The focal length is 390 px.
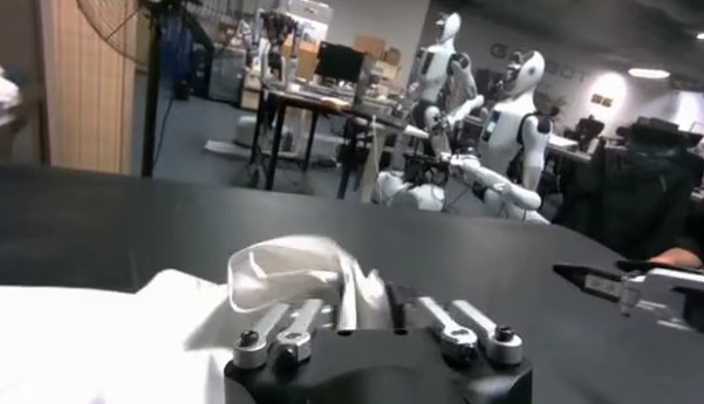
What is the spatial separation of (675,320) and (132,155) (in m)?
3.298

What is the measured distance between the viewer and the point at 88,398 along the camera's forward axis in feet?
0.678

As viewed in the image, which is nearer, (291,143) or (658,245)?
(658,245)

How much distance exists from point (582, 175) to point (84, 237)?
2.487 m

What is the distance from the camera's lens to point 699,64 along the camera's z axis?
5.992m

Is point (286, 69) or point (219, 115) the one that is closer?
point (286, 69)

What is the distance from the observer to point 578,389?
13.58 inches

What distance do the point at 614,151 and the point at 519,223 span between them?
1792 mm

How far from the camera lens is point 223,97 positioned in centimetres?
582.3

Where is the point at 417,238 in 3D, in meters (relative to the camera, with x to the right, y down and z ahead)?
(0.098, 0.054, 0.574)

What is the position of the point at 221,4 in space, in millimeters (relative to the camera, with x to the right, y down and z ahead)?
(-2202, -3347, 6464)

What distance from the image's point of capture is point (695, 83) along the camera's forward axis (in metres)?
6.059

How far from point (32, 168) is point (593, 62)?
7.674 metres

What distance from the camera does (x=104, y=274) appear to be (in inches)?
13.11

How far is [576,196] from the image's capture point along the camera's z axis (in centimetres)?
225.3

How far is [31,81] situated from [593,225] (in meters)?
2.468

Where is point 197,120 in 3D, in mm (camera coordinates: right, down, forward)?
(-1787, -946, 4423)

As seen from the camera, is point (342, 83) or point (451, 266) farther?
point (342, 83)

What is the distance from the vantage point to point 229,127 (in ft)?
14.616

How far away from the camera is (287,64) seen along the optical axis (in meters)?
3.922

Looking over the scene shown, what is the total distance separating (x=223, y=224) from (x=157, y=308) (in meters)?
0.199

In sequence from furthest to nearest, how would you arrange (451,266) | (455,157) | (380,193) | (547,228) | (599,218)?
(380,193), (599,218), (455,157), (547,228), (451,266)

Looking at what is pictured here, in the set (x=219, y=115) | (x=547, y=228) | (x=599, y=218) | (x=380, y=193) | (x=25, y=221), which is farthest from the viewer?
(x=219, y=115)
